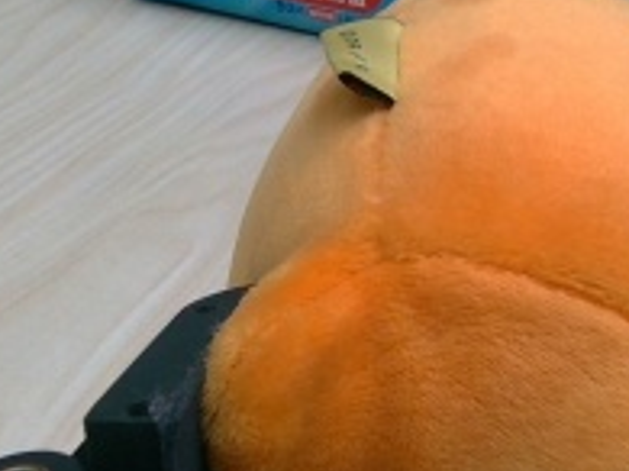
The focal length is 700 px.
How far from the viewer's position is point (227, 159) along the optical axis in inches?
10.21

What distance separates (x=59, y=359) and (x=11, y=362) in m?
0.011

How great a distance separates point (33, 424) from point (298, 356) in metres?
0.127

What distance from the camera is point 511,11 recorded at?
7.8 cm

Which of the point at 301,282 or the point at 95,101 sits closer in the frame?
the point at 301,282

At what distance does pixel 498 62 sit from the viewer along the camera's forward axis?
73 millimetres

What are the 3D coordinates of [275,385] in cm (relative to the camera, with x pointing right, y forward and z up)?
(-0.4, 7.0, -1.5)

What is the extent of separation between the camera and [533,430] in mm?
62

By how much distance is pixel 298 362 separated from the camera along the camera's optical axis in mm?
69

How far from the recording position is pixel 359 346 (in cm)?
6.7

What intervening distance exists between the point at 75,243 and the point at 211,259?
0.041 meters

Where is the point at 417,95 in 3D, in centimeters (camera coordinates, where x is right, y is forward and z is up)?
(1.1, 7.4, 1.5)

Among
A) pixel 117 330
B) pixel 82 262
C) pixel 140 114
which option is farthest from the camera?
pixel 140 114

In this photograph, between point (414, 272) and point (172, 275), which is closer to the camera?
point (414, 272)

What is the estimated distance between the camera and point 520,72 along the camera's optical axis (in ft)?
0.235

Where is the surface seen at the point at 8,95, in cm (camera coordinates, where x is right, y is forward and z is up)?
(-11.3, 28.8, 5.2)

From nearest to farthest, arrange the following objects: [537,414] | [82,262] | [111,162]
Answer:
1. [537,414]
2. [82,262]
3. [111,162]

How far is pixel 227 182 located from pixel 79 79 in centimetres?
9.1

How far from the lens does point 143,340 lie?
0.194 metres

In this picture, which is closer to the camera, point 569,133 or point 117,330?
point 569,133

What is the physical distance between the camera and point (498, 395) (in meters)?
0.063
